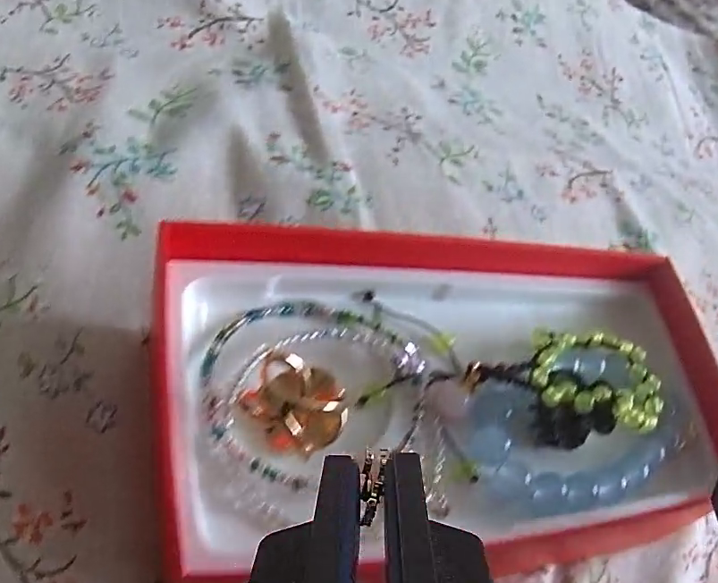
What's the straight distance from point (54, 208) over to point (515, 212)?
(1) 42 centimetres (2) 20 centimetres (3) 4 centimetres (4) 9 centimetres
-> 2
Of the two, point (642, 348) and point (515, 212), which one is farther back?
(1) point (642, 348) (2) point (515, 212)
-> 2
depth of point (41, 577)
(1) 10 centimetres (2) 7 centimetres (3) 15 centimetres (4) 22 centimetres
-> 3
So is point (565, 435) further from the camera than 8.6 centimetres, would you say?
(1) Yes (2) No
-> 1
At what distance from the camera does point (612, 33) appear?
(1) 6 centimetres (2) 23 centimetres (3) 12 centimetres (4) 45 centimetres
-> 4
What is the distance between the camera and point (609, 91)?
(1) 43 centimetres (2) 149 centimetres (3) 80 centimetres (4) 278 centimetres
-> 1
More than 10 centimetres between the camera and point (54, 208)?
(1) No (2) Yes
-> 2
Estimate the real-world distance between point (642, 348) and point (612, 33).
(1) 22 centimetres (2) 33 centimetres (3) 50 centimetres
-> 2
